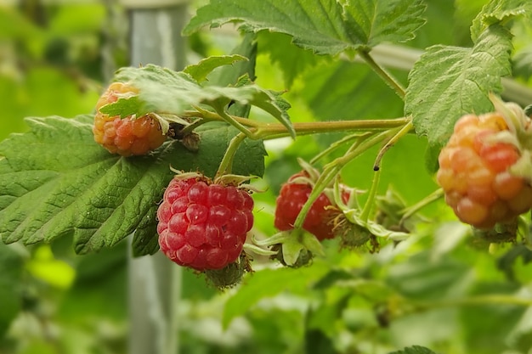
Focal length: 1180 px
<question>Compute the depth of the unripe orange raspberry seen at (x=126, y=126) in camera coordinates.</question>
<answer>25.4cm</answer>
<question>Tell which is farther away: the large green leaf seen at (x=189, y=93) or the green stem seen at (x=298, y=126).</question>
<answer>the green stem</answer>
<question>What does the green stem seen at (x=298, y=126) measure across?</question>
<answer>0.2cm</answer>
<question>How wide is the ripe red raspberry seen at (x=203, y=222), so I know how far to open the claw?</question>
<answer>2.0cm</answer>
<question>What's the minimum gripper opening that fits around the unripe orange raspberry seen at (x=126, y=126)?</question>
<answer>1.6cm</answer>
